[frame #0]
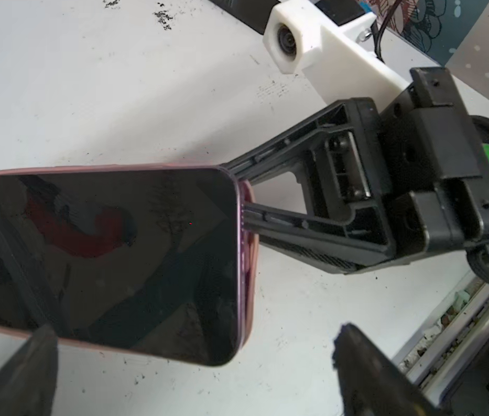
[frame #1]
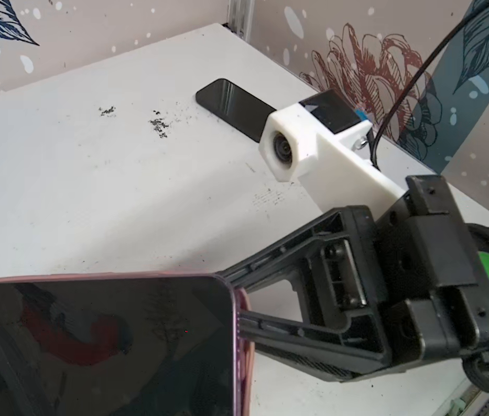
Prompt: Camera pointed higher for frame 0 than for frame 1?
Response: No.

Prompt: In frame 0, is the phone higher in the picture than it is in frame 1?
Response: Yes.

